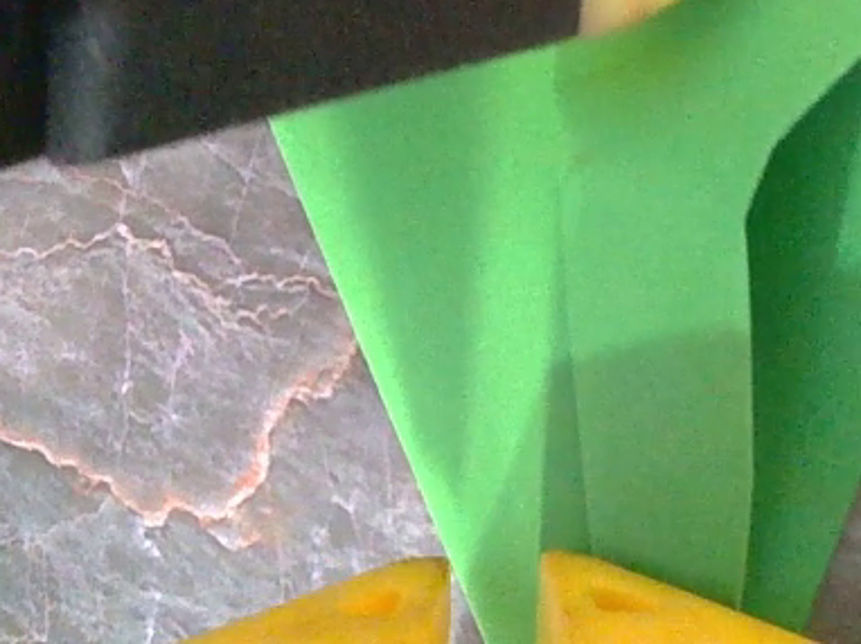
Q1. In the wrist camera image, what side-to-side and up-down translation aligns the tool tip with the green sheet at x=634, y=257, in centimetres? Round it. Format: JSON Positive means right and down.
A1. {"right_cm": 1, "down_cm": -3}

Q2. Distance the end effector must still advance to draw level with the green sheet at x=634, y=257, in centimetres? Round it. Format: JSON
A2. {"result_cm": 1}

